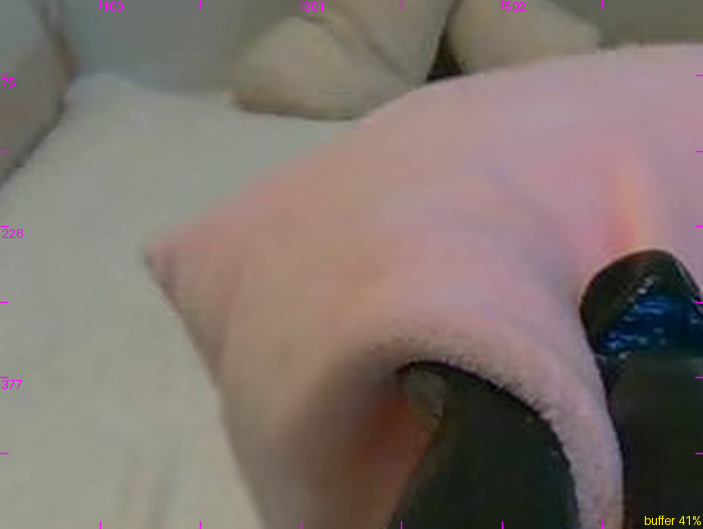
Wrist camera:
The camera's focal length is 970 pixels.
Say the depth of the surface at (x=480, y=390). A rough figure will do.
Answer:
0.07 m
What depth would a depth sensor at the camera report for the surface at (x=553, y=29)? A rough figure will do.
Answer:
1.21 m
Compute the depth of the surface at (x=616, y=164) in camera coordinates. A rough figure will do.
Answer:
0.13 m
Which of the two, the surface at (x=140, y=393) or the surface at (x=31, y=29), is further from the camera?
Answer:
the surface at (x=31, y=29)
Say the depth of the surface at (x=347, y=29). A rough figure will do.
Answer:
1.20 m
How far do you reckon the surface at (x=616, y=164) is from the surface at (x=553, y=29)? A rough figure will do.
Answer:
1.13 m
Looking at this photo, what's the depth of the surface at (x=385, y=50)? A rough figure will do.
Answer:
1.20 m
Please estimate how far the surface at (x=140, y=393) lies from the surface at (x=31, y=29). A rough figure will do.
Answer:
0.68 m
